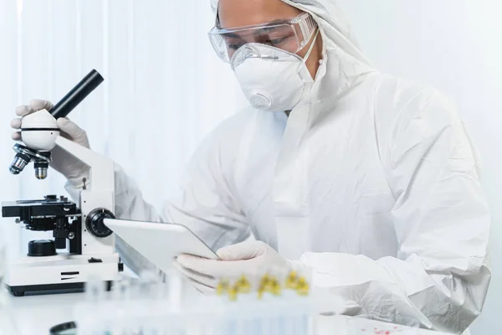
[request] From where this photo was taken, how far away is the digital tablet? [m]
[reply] approximately 1.24m
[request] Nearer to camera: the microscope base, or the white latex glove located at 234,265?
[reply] the white latex glove
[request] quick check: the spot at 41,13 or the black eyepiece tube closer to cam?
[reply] the black eyepiece tube
